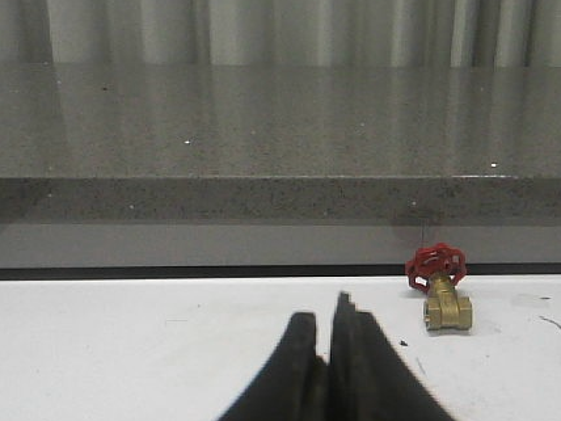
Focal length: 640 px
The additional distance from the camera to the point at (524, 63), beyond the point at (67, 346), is 592mm.
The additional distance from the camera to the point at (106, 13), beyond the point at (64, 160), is 456mm.
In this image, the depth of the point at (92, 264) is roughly 595mm.
